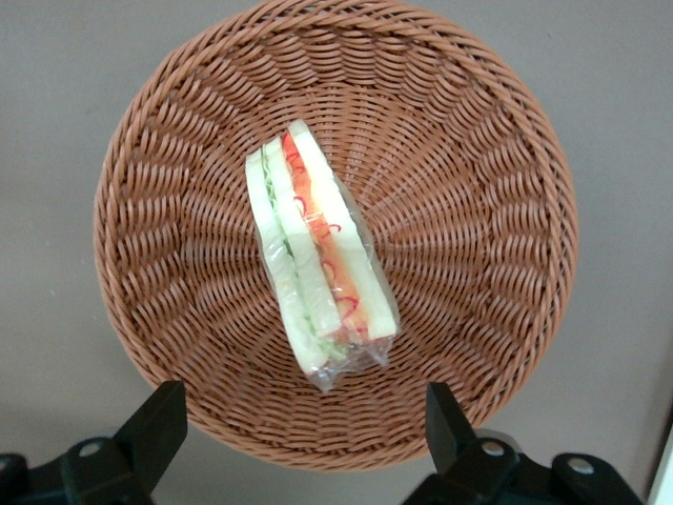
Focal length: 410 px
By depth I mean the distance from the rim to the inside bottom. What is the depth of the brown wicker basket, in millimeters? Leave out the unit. 45
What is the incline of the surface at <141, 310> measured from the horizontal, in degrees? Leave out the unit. 60
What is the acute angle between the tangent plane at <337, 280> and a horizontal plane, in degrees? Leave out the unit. 38
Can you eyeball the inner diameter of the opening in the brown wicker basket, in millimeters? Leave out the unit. 275
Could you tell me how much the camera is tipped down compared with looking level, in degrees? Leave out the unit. 80
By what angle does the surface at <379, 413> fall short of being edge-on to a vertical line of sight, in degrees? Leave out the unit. 34
